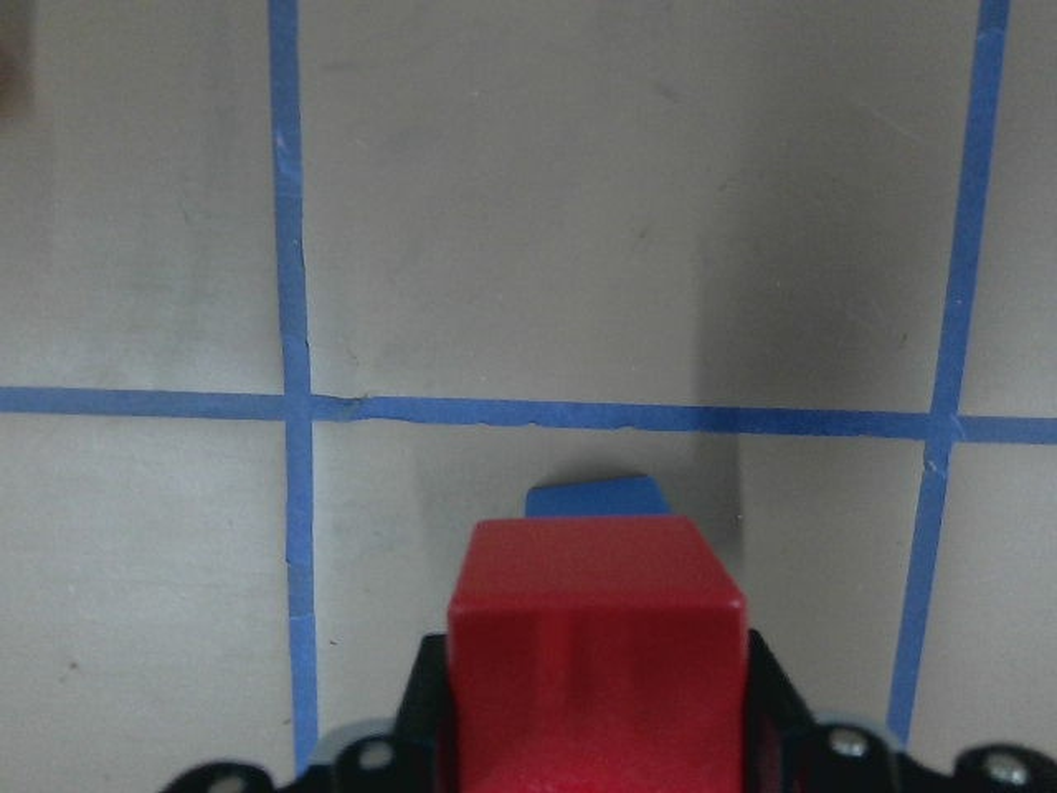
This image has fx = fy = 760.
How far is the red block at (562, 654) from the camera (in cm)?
12.8
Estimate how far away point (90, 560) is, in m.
0.296
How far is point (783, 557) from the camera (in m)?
0.292
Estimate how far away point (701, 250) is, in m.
0.270
